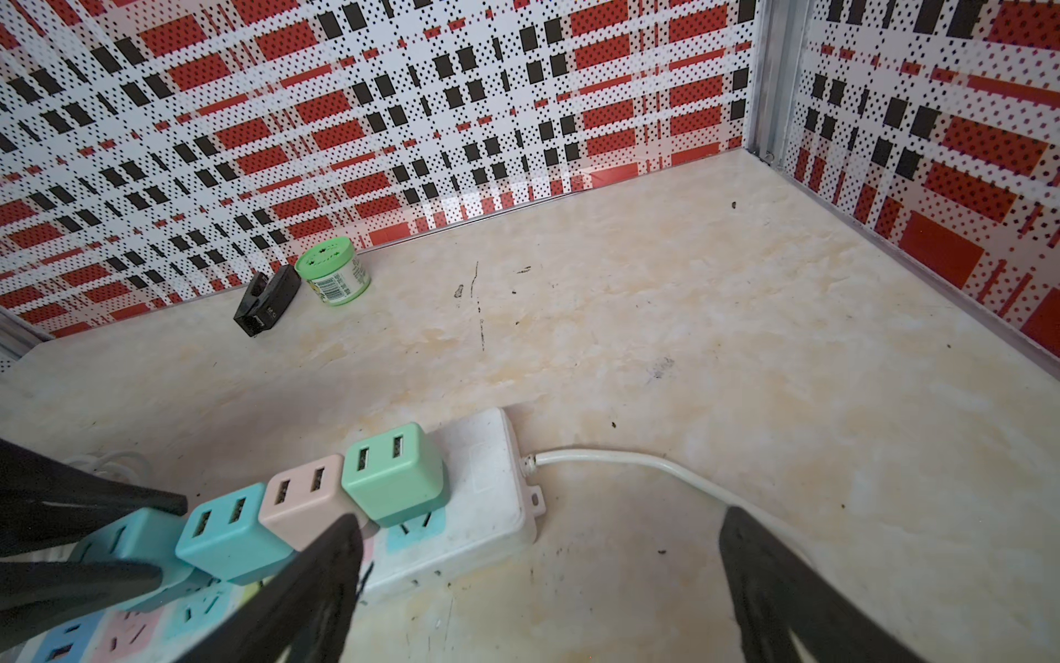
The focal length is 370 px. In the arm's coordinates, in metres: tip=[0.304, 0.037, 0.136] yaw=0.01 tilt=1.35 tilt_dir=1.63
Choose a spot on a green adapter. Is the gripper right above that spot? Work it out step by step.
Green adapter: at (395, 479)
Going straight down, the gripper lands at: (597, 655)
Offset right in the picture ≈ -0.085 m
Offset up in the picture ≈ 0.057 m
Picture right, in the arm's axes = (cos(yaw), sin(yaw)) = (cos(0.01), sin(0.01)) = (1.000, 0.010)
Picture up, in the arm's axes = (-sin(yaw), cos(yaw)) = (-0.010, 1.000)
Move = offset right × picture right + offset up × picture up = -0.085 × (1.000, 0.010) + 0.057 × (-0.010, 1.000) = (-0.086, 0.056) m
Goal = tip + move = (0.304, 0.037) + (-0.086, 0.056) = (0.218, 0.093) m
Distance to move = √((-0.086)² + 0.056²) = 0.103 m
Lined up (within 0.02 m)? 0.103 ≥ 0.02, so no
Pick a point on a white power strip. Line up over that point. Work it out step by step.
White power strip: at (425, 551)
Going straight down, the gripper lands at: (597, 655)
Offset right in the picture ≈ -0.084 m
Offset up in the picture ≈ 0.040 m
Picture right, in the arm's axes = (cos(yaw), sin(yaw)) = (cos(0.01), sin(0.01)) = (1.000, 0.010)
Picture up, in the arm's axes = (-sin(yaw), cos(yaw)) = (-0.010, 1.000)
Move = offset right × picture right + offset up × picture up = -0.084 × (1.000, 0.010) + 0.040 × (-0.010, 1.000) = (-0.084, 0.039) m
Goal = tip + move = (0.304, 0.037) + (-0.084, 0.039) = (0.220, 0.076) m
Distance to move = √((-0.084)² + 0.039²) = 0.093 m
Lined up to begin with (within 0.02 m)? 0.093 ≥ 0.02, so no
